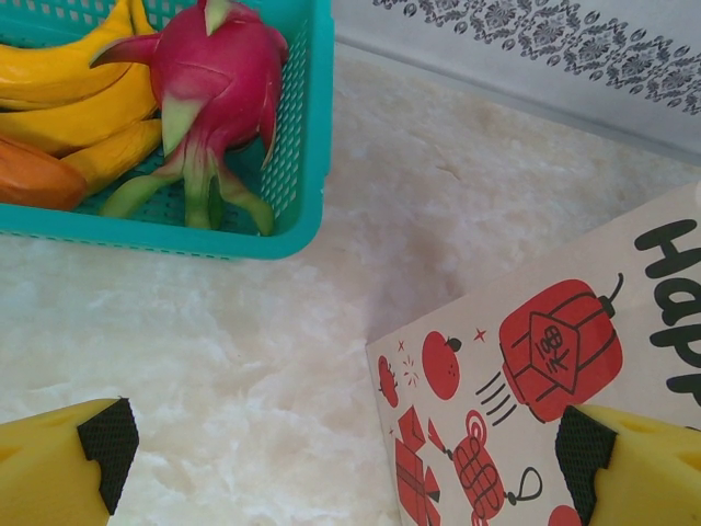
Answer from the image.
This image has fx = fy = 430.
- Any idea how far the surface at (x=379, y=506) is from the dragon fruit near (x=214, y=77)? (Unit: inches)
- about 12.6 inches
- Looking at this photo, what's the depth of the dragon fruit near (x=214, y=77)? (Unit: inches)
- about 11.3 inches
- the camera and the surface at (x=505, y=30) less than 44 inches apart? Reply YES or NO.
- YES
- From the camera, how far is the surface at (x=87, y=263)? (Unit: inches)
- about 12.3 inches
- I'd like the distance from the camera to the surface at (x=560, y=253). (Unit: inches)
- about 6.4 inches
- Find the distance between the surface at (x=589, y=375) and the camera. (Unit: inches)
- about 5.9 inches
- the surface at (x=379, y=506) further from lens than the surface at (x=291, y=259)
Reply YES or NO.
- NO
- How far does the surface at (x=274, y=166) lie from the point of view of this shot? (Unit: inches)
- about 13.1 inches
